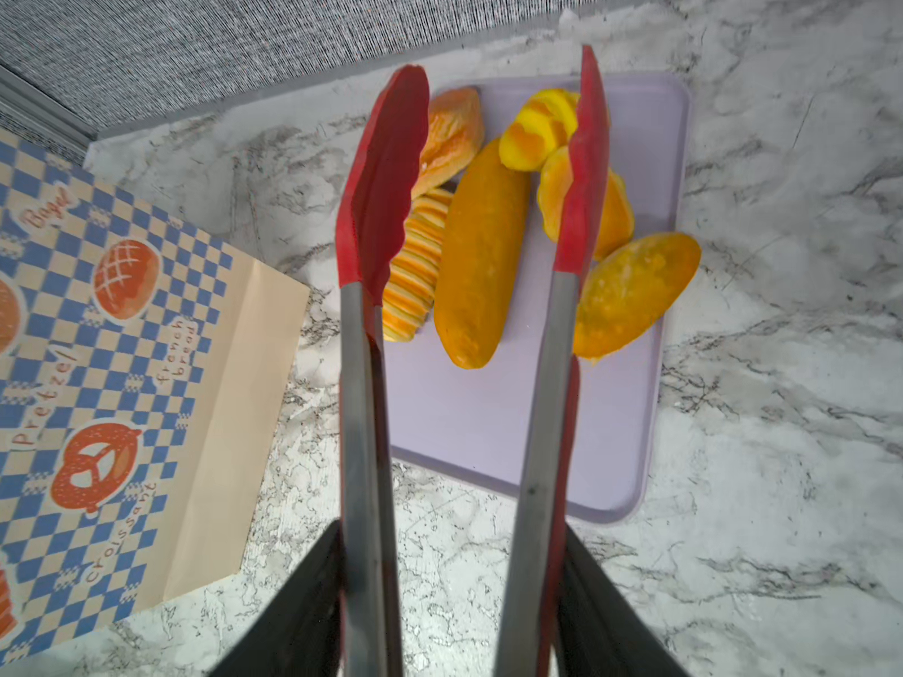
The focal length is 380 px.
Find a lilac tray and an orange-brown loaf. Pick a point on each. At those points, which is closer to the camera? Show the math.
Lilac tray: at (460, 414), depth ~ 34.6 cm
Orange-brown loaf: at (125, 276), depth ~ 25.4 cm
Depths: 25.4 < 34.6
Closer: orange-brown loaf
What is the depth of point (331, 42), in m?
0.50
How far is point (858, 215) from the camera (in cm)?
29.6
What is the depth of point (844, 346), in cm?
27.8
